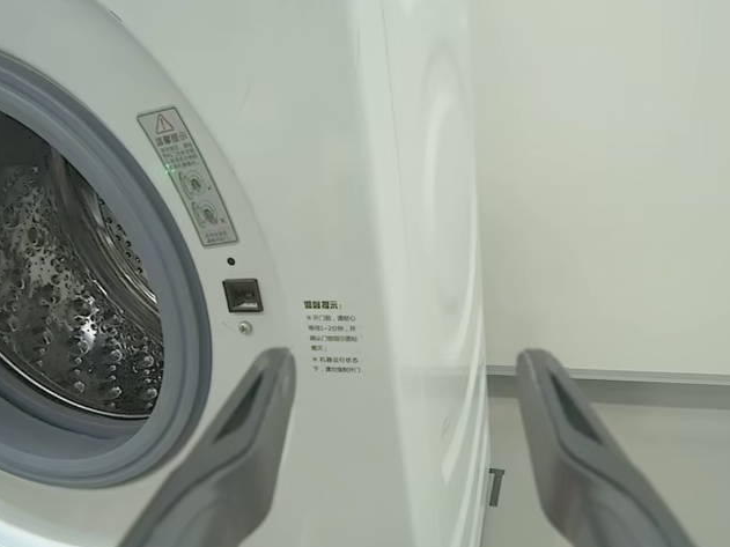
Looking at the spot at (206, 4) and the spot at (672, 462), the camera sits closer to the spot at (206, 4).
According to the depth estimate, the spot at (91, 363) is 55 cm from the camera.
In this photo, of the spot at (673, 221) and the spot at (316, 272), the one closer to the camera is the spot at (316, 272).
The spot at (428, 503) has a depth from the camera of 38 cm.
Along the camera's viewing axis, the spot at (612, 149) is 85 cm out.
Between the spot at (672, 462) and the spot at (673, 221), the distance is 37 cm.
